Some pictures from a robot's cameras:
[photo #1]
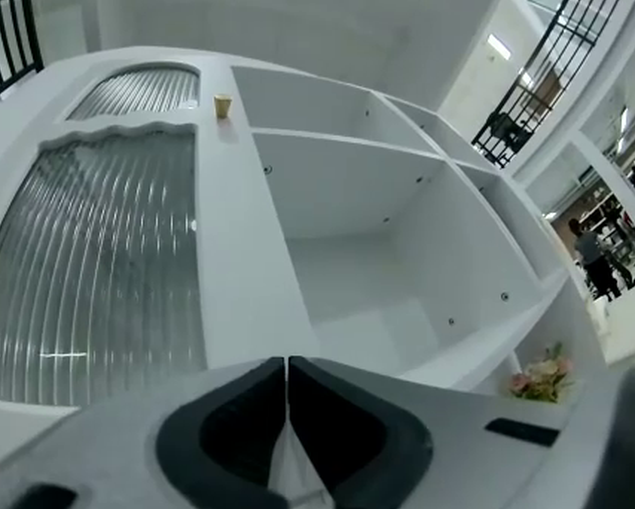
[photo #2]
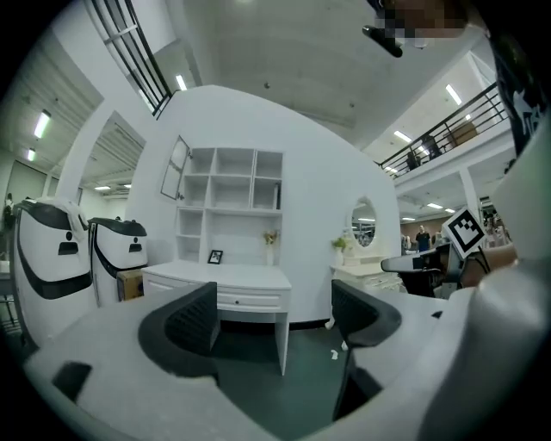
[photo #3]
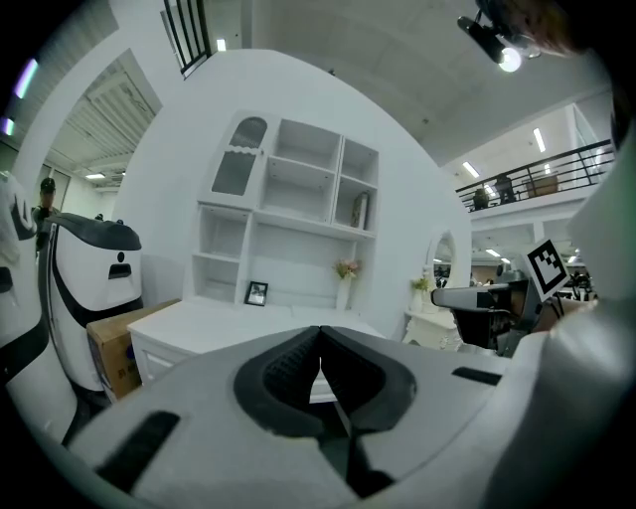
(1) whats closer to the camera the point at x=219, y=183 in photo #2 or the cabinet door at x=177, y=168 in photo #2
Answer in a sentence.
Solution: Pretty sure it's the cabinet door at x=177, y=168 in photo #2.
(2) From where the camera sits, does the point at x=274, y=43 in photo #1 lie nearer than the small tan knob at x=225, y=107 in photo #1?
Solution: Nope.
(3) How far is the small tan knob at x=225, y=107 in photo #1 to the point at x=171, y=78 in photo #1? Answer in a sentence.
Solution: My estimate is 194 millimetres.
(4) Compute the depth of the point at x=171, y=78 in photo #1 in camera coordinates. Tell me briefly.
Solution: Estimated at 253 millimetres.
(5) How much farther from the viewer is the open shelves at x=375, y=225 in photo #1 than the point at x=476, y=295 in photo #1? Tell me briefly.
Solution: 157 millimetres more distance.
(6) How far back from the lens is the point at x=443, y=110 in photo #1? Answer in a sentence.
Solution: I'd say 4684 millimetres.
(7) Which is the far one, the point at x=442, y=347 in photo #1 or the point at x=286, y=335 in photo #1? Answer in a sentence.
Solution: The point at x=442, y=347 in photo #1 is further.
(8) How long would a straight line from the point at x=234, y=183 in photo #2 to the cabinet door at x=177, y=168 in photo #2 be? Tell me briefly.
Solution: Close to 572 millimetres.
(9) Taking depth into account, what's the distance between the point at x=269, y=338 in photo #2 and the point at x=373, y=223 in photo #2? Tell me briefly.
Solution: About 1878 millimetres apart.
